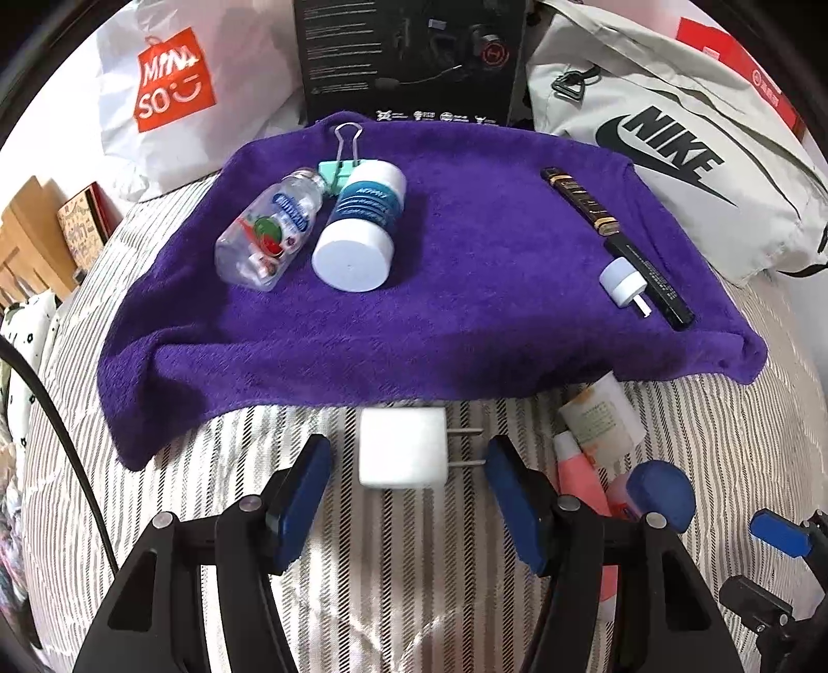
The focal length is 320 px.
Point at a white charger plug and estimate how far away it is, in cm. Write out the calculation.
Pixel: (404, 448)
Opposite edges: (420, 407), (421, 488)
Apparent size = √((421 - 420)² + (488 - 407)²) = 81 px
Actual size ≈ 2.7 cm
Depth = focal length · actual size / apparent size = 320 · 2.7 / 81 = 10.7 cm
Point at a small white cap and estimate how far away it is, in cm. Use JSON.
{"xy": [624, 282], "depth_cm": 13.9}
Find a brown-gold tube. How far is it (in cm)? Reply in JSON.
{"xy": [580, 202], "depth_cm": 19.0}
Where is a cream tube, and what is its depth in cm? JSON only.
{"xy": [583, 481], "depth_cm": 10.4}
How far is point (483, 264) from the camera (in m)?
0.164
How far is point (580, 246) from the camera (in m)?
0.176
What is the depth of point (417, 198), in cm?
19.3
